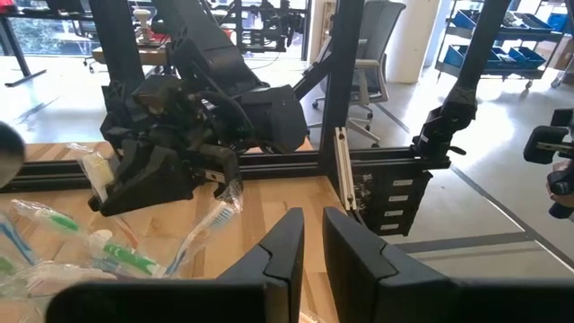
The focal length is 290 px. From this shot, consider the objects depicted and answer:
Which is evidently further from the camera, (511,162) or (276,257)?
(511,162)

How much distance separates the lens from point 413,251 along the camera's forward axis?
1.53m

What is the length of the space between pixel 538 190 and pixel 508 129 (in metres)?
1.24

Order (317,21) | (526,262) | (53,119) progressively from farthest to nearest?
(317,21) > (53,119) > (526,262)

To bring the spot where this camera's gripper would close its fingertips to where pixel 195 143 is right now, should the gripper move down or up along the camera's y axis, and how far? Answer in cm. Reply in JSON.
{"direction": "up", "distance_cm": 4.1}

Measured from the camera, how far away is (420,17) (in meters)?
3.54

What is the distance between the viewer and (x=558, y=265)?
1502 millimetres

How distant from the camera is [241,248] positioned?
16.38 inches

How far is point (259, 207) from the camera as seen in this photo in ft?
1.62

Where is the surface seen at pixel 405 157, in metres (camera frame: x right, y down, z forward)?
(0.266, -0.015, 0.659)

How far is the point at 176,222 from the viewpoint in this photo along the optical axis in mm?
453

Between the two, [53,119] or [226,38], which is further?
[53,119]

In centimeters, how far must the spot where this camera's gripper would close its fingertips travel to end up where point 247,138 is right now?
23.6

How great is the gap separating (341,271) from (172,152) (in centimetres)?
23.5

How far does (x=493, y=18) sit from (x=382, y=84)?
1800 mm

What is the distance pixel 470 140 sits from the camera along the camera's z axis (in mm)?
2792

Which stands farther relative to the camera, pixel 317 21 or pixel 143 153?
pixel 317 21

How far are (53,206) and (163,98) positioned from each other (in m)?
0.35

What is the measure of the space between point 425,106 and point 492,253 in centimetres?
227.5

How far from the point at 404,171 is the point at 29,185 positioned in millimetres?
703

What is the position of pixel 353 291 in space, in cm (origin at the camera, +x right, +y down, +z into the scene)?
(1.6, 3.1, 7.2)

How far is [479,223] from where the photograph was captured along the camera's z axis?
1.75 metres

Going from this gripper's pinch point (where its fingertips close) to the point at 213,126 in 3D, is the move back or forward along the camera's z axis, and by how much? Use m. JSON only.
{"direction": "forward", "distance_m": 0.202}

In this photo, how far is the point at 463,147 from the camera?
104.30 inches

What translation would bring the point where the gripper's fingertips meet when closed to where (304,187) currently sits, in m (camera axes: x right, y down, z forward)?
(0.019, 0.024, 0.445)

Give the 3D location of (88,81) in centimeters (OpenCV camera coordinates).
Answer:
(-255.6, -105.8, 366.1)

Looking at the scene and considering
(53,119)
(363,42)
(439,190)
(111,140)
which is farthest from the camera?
(53,119)
